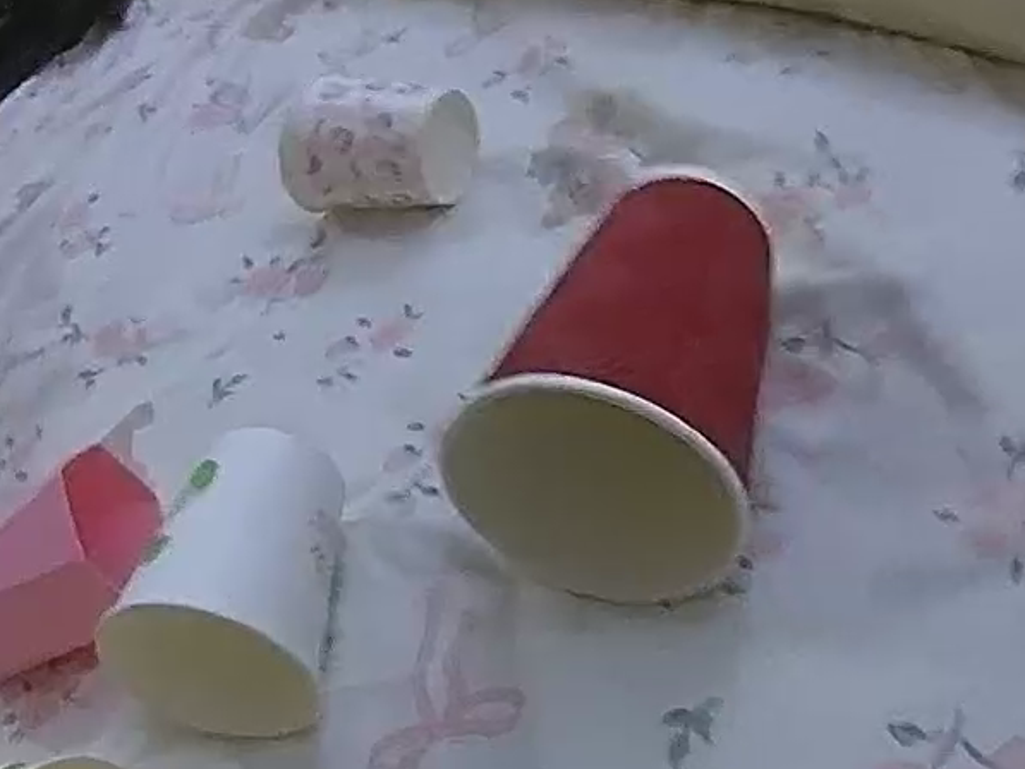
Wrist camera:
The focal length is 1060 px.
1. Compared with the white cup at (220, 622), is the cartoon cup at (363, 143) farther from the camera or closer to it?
farther
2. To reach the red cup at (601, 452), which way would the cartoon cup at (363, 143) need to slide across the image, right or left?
right
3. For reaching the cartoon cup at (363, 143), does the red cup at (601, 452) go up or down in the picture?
up
